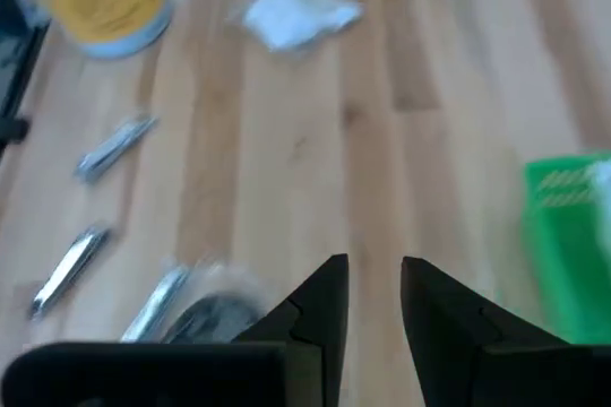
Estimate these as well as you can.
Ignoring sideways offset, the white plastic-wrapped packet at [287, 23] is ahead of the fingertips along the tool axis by 278 mm.
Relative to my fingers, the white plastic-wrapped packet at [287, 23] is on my left.
